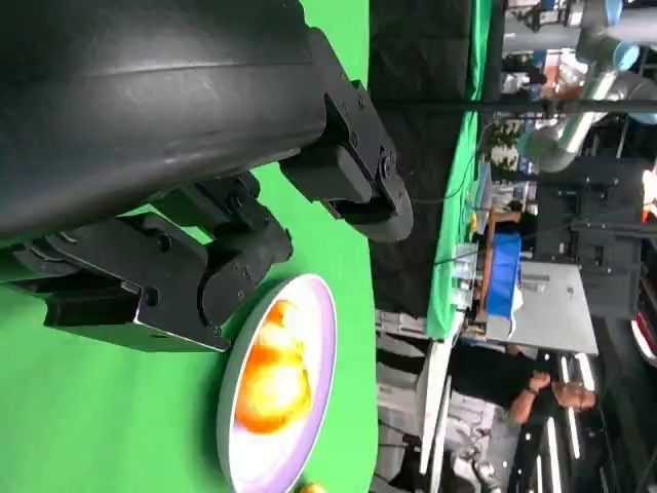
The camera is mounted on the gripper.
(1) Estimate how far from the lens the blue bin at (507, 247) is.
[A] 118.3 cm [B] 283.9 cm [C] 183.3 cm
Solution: [A]
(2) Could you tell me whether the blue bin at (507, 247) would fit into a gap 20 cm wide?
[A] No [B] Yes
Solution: [B]
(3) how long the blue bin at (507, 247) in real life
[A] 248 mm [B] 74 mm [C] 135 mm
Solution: [A]
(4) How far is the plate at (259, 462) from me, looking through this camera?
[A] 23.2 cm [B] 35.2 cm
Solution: [B]
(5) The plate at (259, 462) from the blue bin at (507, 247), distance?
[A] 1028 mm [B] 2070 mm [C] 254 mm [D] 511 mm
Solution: [A]
